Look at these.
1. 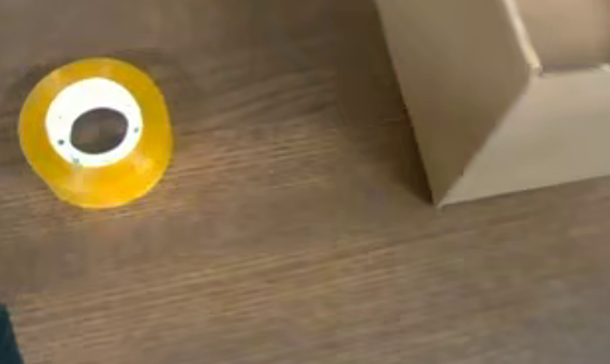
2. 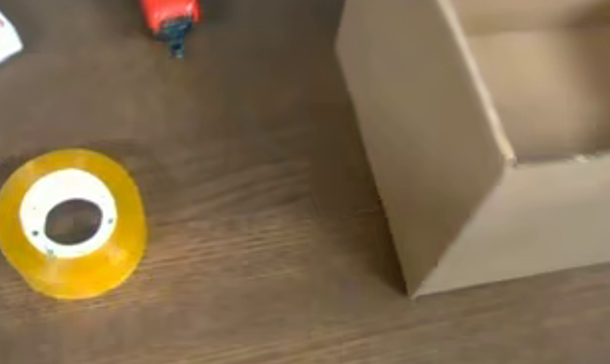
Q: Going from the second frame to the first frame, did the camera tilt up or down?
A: down
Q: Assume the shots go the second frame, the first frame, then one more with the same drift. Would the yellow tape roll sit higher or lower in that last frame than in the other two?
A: higher
